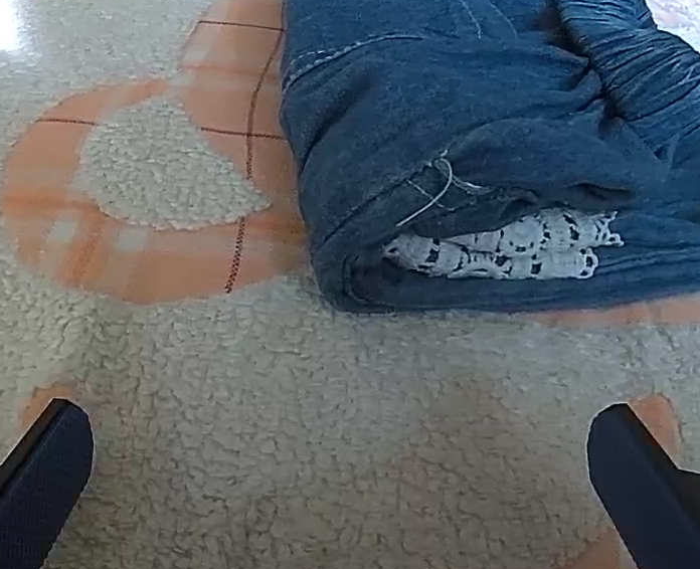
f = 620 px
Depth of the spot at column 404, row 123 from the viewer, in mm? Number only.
130

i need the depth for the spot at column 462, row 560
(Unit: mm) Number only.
119

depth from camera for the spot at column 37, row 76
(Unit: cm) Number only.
19.2

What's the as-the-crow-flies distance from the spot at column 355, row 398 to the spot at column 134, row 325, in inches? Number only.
2.1

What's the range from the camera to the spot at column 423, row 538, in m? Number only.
0.121

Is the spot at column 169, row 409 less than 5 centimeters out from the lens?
Nope.

